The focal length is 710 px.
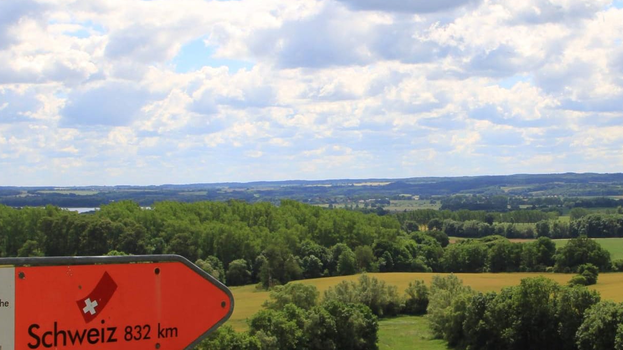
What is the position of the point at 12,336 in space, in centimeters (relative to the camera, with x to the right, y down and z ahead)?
(-175, 95, 415)

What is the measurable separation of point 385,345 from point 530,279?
50.3ft

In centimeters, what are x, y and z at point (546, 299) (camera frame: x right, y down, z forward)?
(2154, 1144, 6466)

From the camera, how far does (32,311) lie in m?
4.23

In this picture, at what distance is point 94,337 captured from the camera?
14.5 feet

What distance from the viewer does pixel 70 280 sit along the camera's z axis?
4354 millimetres

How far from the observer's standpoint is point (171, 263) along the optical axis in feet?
15.7

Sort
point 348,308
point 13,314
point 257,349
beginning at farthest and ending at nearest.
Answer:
1. point 348,308
2. point 257,349
3. point 13,314

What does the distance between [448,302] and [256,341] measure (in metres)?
26.8

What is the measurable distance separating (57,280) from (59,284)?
0.10ft

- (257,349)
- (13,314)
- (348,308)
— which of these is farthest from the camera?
(348,308)

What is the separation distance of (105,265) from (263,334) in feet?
186

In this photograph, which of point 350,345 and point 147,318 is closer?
point 147,318

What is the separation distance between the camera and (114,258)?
14.6 ft

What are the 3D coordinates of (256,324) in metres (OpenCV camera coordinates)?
(-4.78, 13.07, 61.55)

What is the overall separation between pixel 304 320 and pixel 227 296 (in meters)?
61.2

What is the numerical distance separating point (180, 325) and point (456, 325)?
6885 cm

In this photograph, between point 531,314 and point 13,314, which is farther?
point 531,314

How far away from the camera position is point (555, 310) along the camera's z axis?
63.4 m

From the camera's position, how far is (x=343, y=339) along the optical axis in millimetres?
65451

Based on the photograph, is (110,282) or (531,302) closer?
(110,282)

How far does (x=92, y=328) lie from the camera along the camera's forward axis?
14.4 feet

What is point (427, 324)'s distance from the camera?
7799 centimetres
